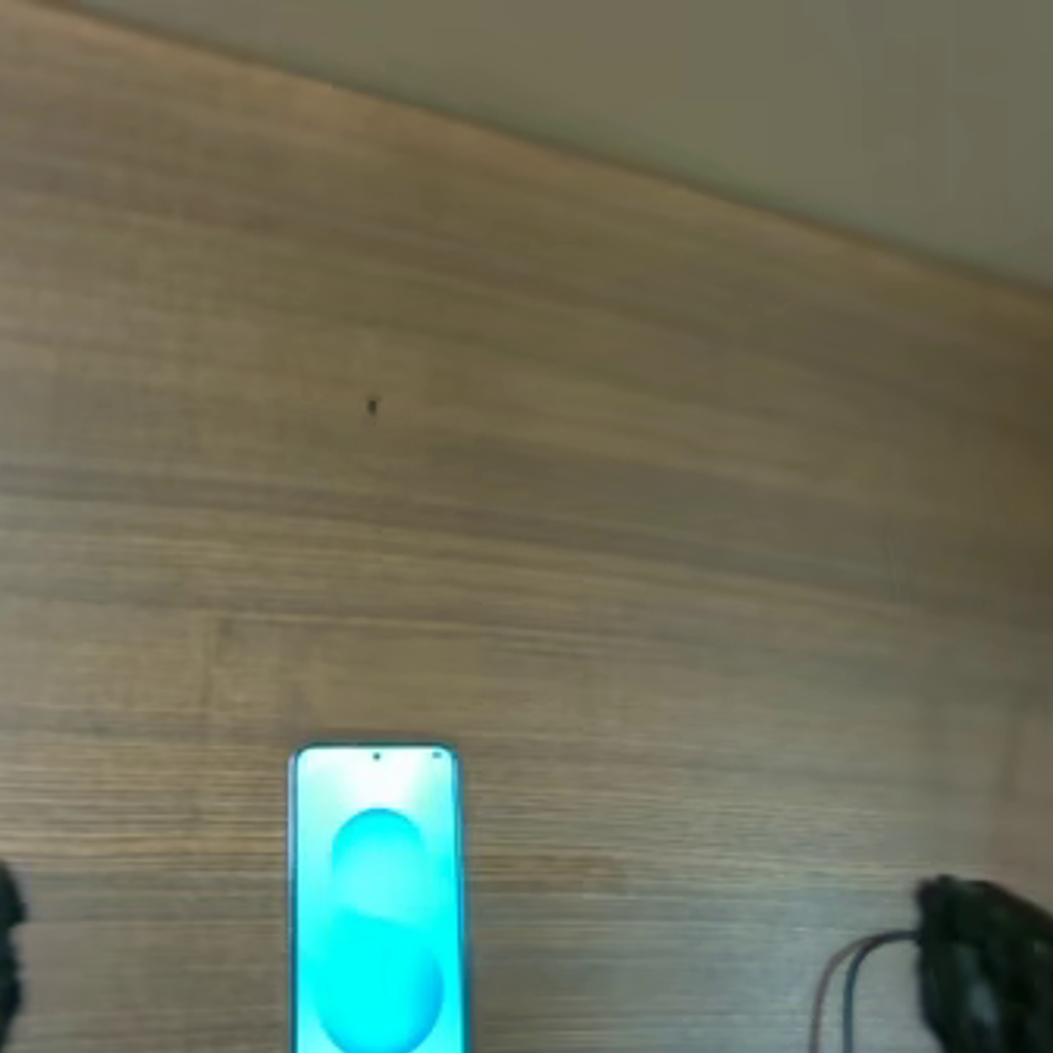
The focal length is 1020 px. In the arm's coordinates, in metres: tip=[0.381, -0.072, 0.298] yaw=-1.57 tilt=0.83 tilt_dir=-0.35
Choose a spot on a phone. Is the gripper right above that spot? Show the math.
Phone: at (374, 794)
Spot straight below the gripper: (185, 896)
Offset right in the image ~ 0.071 m
Offset up in the image ~ 0.041 m
Image right, in the arm's axes = (cos(yaw), sin(yaw)) = (cos(-1.57), sin(-1.57)) = (0.001, -1.000)
Image up, in the arm's axes = (-sin(yaw), cos(yaw)) = (1.000, 0.001)
Move = offset right * image right + offset up * image up = 0.071 * (0.001, -1.000) + 0.041 * (1.000, 0.001) = (0.041, -0.071) m
Target = tip + move = (0.381, -0.072) + (0.041, -0.071) = (0.422, -0.143) m
Distance to move = sqrt(0.041**2 + (-0.071)**2) = 0.082 m
Lined up (within 0.02 m)? 0.082 >= 0.02, so no
